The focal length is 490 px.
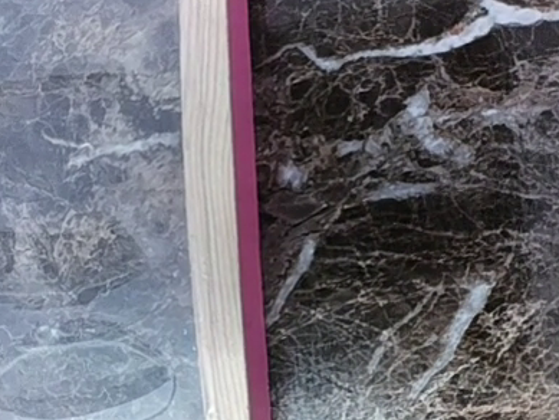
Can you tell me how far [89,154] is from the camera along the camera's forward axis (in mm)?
168

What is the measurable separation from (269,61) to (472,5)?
6.5 centimetres

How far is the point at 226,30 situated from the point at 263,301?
3.21 inches

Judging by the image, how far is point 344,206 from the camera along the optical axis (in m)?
0.144

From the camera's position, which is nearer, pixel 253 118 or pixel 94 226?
pixel 253 118

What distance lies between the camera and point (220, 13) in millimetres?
128

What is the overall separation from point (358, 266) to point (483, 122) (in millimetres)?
56

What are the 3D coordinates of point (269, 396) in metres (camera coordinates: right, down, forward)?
(-0.003, 0.061, 0.154)

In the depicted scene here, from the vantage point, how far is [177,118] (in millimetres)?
158

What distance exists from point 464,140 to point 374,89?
3.0 centimetres

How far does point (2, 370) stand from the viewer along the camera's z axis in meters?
0.188

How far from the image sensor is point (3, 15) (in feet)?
0.586

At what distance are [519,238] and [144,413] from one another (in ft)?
0.465

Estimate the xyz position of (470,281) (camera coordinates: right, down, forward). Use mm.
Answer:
(56, 21, 135)

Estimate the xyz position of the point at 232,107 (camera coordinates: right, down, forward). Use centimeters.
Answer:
(-1.3, -2.8, 13.1)

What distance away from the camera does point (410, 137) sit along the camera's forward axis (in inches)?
5.43

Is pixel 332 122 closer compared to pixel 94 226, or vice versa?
pixel 332 122

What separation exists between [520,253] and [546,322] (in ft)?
0.075

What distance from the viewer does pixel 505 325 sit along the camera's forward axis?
0.435ft

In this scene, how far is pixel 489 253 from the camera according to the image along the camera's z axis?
0.133 meters
